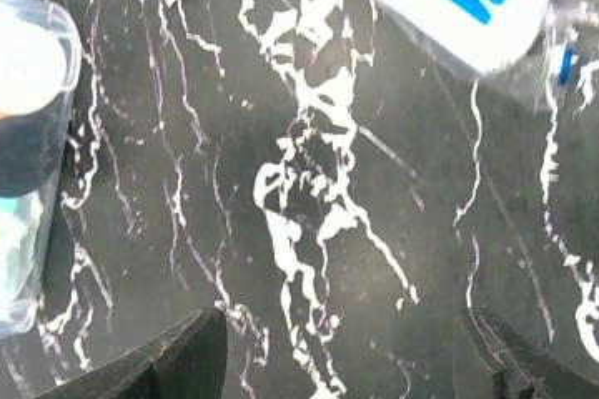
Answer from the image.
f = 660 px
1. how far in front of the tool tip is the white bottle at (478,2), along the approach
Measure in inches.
Something like 4 in.
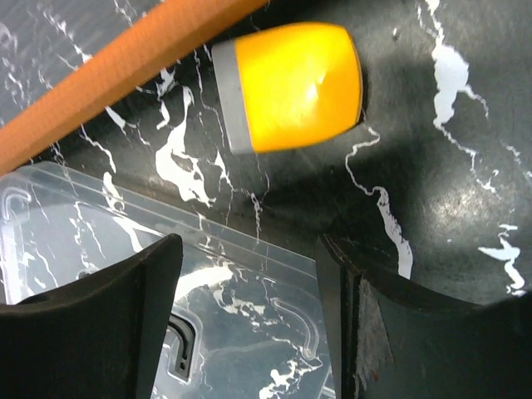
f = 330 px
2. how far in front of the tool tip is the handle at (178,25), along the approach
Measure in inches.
Something like 2 in.
